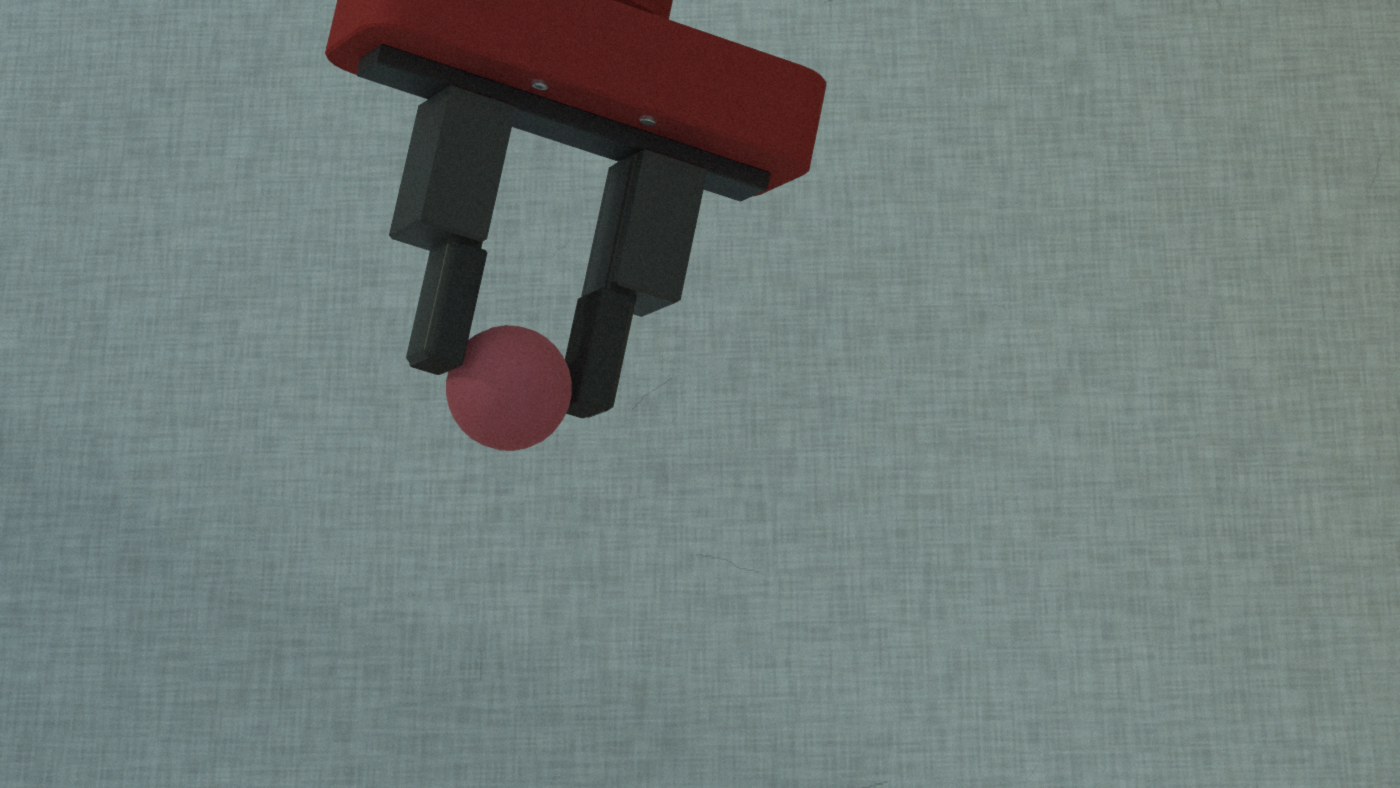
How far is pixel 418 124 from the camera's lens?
112.3 centimetres

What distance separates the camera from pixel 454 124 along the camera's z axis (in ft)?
3.62

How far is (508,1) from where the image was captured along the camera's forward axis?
1101 mm

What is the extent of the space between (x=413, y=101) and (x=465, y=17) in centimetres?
30.6

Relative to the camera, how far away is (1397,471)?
4.278 ft

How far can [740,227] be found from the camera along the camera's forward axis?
53.72 inches

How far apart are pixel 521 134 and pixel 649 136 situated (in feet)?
0.86

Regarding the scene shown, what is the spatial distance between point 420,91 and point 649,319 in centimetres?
24.2

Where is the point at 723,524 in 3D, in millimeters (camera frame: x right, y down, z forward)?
(8, 43, 1301)

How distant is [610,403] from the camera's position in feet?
3.66

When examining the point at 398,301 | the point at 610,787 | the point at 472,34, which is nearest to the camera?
the point at 472,34

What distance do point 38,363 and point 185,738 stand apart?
0.516 ft

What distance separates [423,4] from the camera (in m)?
1.09

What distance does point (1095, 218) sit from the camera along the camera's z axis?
1.36 meters

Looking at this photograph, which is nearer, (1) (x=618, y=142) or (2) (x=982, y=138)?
(1) (x=618, y=142)

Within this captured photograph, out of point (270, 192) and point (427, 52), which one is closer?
point (427, 52)

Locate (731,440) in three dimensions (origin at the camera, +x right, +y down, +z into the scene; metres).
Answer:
(0.011, 0.016, 1.318)

